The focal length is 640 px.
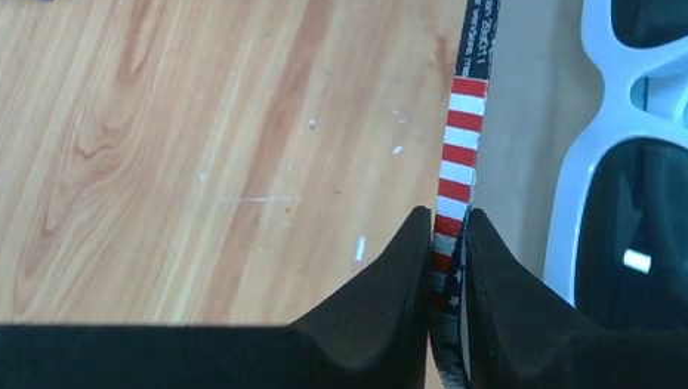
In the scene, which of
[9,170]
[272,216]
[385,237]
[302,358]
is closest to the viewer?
[302,358]

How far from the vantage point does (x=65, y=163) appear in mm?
328

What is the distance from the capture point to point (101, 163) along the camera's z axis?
1.034 feet

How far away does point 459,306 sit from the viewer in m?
0.122

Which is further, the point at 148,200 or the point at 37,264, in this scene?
the point at 37,264

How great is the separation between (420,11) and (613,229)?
126 millimetres

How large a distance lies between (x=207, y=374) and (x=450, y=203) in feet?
0.335

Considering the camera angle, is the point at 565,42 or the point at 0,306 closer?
the point at 565,42

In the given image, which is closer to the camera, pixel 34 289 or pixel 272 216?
pixel 272 216

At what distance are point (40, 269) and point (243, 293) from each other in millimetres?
119

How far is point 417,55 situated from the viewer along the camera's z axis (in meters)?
0.234

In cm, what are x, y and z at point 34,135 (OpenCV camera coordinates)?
(-15.1, -3.0, 34.3)

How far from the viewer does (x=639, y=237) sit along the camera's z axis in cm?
13.9

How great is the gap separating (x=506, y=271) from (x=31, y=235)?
289 mm

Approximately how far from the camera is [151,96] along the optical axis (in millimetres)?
304

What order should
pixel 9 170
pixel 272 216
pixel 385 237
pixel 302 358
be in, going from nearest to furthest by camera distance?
pixel 302 358 < pixel 385 237 < pixel 272 216 < pixel 9 170

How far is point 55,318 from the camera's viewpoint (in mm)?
317

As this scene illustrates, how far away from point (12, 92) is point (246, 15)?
0.496ft

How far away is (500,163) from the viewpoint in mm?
142

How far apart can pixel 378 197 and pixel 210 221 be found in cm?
7.8

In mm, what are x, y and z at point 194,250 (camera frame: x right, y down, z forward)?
(-60, 22, 279)

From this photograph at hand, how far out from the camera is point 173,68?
0.299 m

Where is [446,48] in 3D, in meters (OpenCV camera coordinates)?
(0.037, -0.053, 0.228)
